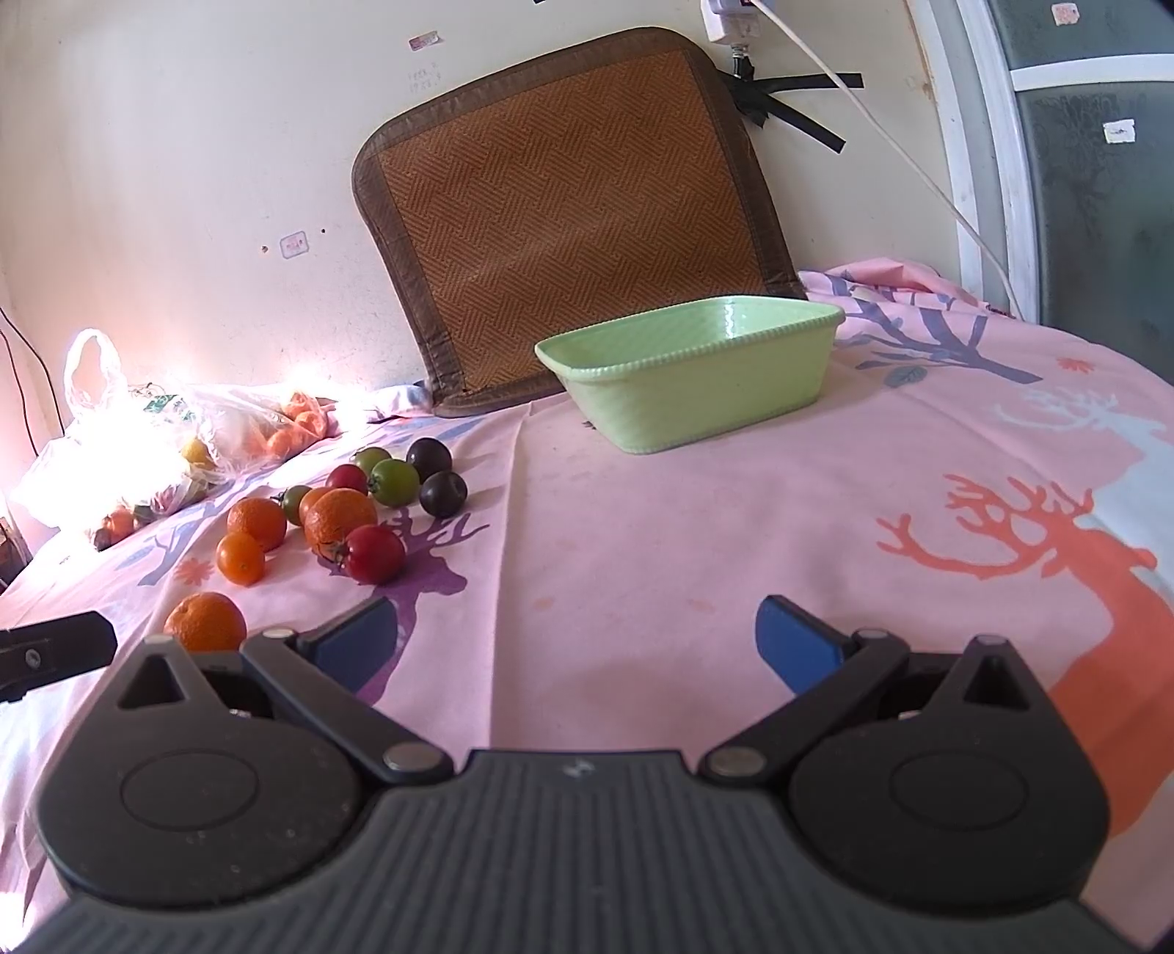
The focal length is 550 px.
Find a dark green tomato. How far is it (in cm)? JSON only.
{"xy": [442, 494], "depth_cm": 25.5}
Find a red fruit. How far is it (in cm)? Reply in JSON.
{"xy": [373, 555], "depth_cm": 21.3}
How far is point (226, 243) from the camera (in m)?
0.456
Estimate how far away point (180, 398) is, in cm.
44.1
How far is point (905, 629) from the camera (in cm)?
13.0
